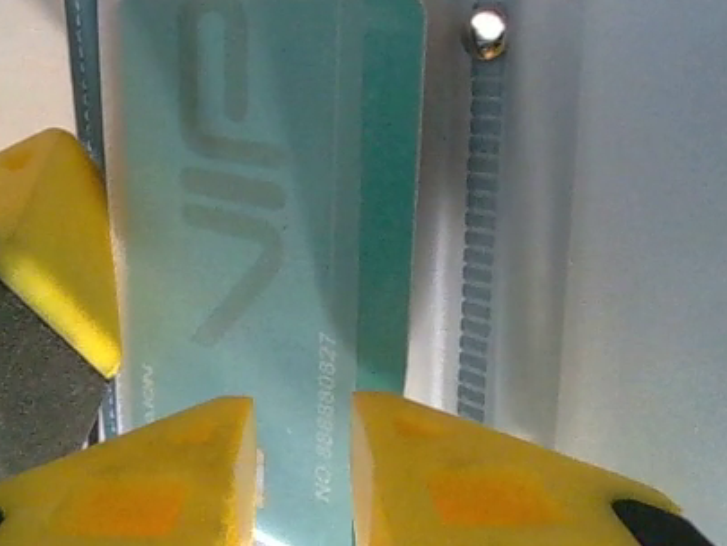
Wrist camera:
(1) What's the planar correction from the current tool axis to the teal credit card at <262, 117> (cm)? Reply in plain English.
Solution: The sideways and vertical offset from the gripper's axis to the teal credit card at <262, 117> is 0.5 cm to the left and 3.3 cm up.
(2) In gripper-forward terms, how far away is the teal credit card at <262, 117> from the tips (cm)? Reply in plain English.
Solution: Measured along the approach axis, the fingertips are short of the teal credit card at <262, 117> by 2.7 cm.
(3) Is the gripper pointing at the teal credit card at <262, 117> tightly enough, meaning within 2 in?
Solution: Yes.
